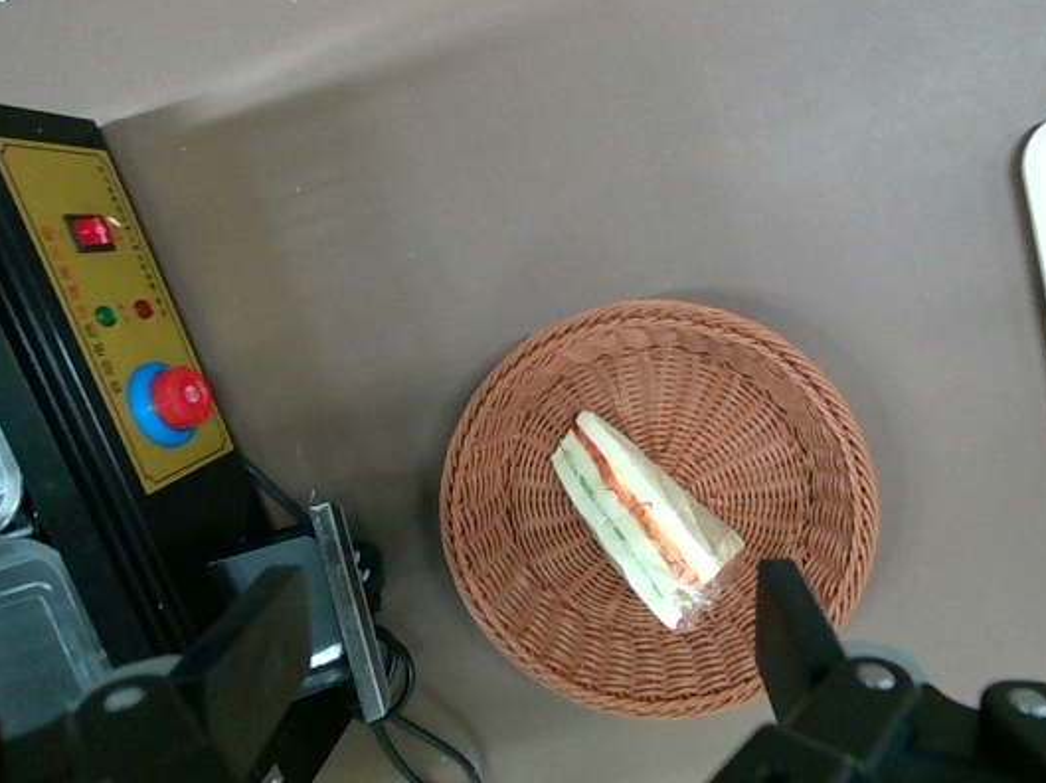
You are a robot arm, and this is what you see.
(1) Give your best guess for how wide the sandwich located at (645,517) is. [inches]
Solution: 2.4 inches
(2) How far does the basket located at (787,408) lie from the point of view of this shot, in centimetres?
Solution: 53.8 centimetres
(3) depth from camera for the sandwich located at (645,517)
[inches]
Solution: 18.9 inches
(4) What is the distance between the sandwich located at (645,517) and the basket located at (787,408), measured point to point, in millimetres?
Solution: 132 millimetres
